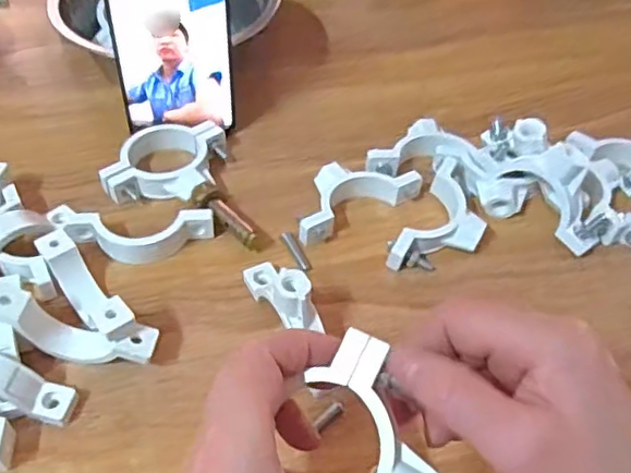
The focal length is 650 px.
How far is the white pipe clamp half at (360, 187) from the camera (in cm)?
41.5
